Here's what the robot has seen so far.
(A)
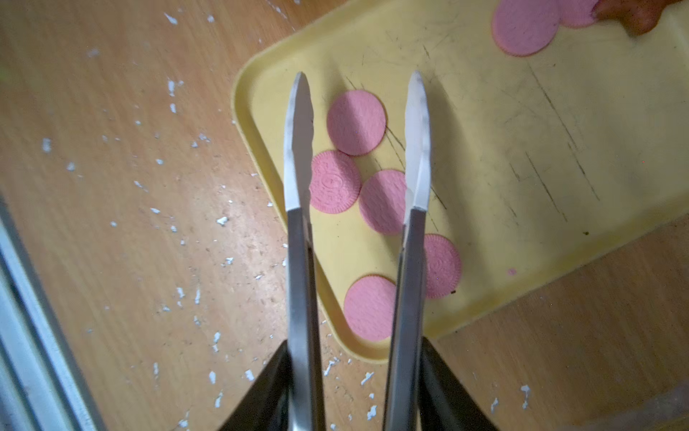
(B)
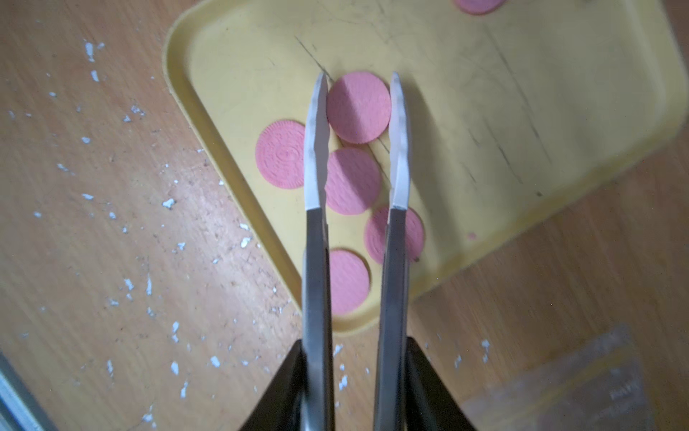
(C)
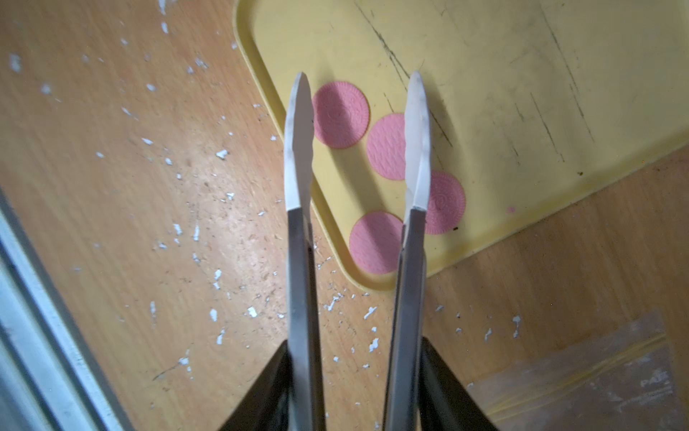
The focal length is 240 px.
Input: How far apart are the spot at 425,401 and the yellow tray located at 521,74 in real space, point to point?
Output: 0.203m
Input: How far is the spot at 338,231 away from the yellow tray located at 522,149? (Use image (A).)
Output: 0.142m
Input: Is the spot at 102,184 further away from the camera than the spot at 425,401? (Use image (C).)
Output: yes
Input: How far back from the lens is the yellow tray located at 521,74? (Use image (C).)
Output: 0.173m
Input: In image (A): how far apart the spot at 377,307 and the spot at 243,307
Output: 0.102m
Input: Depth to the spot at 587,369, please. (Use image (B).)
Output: 0.191m
